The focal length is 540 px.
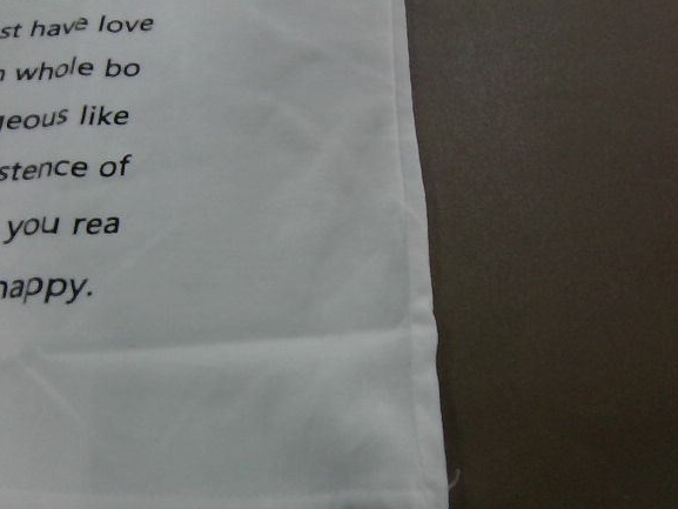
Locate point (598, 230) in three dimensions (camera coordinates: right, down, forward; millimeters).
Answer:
(86, -8, 178)

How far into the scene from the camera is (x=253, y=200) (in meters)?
0.191

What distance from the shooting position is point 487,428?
0.158 meters

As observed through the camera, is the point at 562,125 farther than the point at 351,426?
Yes

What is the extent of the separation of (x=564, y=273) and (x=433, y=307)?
4.4cm

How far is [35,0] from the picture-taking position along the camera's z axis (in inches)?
9.21

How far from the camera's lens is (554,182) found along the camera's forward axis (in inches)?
7.32

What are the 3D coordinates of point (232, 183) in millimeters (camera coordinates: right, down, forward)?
(-38, -25, 194)

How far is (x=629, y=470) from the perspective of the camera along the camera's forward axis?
0.151 m

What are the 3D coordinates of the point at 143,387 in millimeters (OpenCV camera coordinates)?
(-60, 41, 169)

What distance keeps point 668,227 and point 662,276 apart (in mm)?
18

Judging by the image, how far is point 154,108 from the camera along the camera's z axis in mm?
208

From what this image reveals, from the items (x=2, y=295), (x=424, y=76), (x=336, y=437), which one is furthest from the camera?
(x=424, y=76)

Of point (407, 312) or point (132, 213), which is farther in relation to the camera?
point (132, 213)

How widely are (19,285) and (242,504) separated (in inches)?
4.12

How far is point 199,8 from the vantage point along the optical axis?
22.6 cm

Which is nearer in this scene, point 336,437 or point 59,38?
point 336,437

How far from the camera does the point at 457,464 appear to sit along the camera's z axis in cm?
15.5

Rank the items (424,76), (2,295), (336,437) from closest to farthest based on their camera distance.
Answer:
(336,437) → (2,295) → (424,76)

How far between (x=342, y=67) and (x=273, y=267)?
0.085m

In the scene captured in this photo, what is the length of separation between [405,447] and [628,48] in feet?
0.556

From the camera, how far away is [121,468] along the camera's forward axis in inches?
6.34

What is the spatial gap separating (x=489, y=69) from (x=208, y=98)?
0.352 feet
